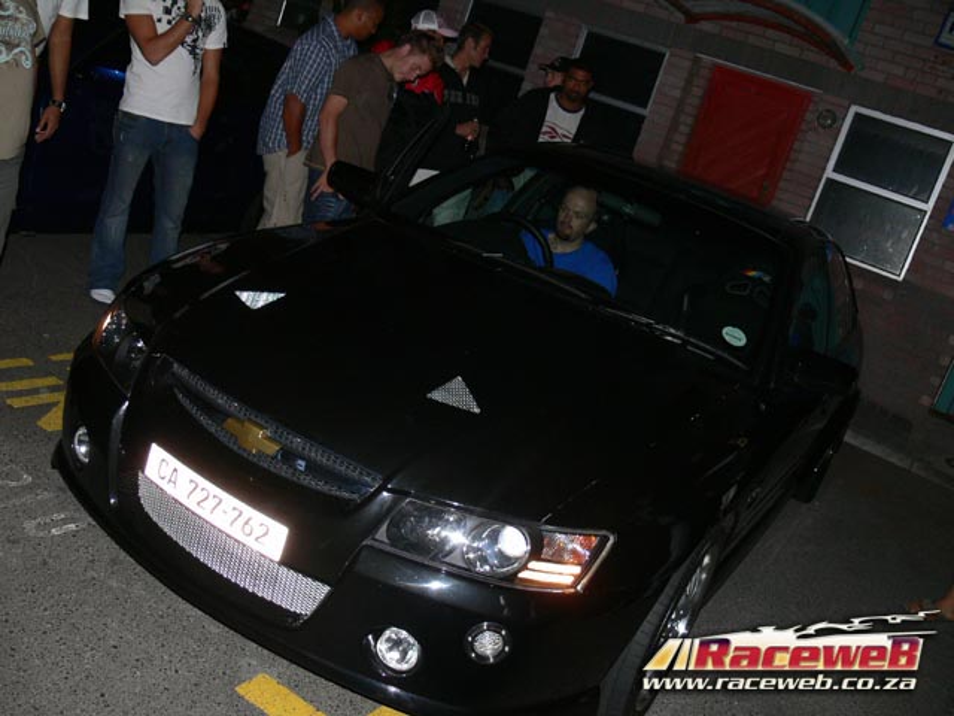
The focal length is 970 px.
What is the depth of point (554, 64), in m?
6.24
